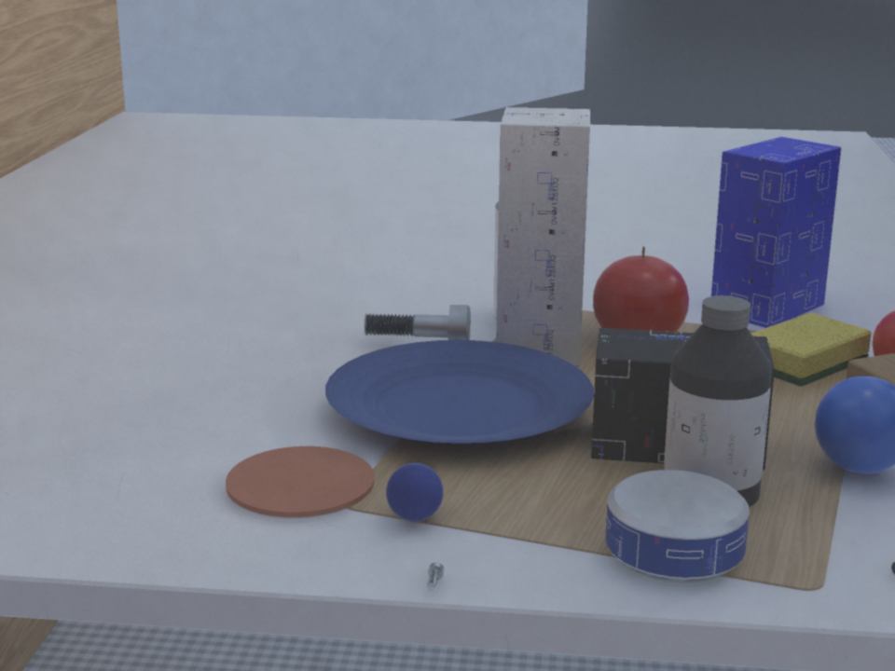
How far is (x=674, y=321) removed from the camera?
1.115 m

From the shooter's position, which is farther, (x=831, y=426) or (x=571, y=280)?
(x=571, y=280)

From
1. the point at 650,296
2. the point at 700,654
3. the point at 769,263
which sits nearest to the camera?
the point at 700,654

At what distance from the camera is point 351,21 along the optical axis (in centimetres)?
504.0

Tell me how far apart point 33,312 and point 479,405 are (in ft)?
1.530

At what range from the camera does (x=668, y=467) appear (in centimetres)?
87.3

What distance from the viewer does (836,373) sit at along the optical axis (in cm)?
108.8

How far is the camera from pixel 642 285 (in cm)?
110.3

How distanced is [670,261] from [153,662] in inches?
38.44

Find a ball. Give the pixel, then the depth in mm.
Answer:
(414, 492), 825 mm

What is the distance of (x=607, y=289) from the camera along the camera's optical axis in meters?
1.117

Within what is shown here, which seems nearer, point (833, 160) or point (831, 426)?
point (831, 426)

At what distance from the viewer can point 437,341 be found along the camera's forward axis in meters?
1.098

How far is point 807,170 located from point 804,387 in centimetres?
22.1

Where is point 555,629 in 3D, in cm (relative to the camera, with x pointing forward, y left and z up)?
(75.1, -6.1, -16.7)

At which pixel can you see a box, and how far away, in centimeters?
(543,228), 106.1 centimeters

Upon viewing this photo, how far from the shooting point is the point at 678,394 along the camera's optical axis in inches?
33.46

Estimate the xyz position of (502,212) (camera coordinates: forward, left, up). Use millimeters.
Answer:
(1059, -44, 99)

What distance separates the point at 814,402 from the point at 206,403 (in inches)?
18.60
